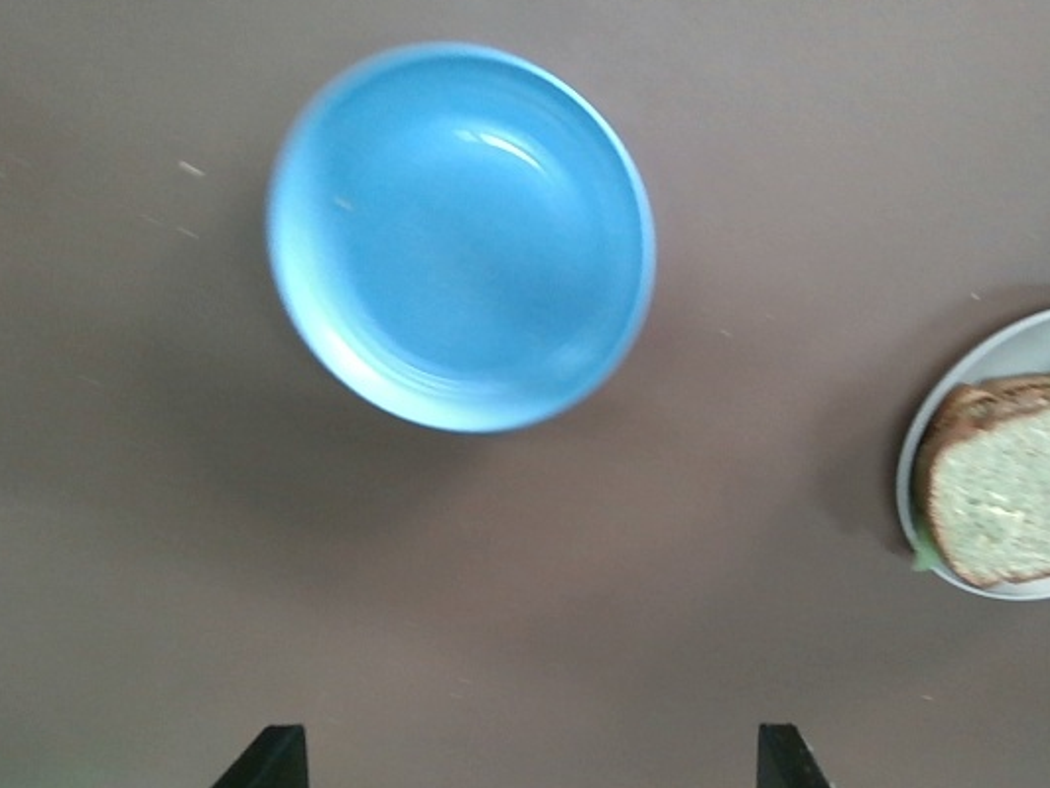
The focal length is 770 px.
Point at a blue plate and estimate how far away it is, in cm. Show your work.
Pixel: (461, 215)
Edge pixels: (268, 237), (653, 237)
Size in pixels = 653 - 268 = 385 px
Real size ~ 19.9 cm
Depth = focal length * real size / size in pixels = 770 * 19.9 / 385 = 39.8 cm
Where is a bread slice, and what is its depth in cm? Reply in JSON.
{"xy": [1047, 473], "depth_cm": 42.0}
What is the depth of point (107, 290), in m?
0.42
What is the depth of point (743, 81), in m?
0.39
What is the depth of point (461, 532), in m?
0.49
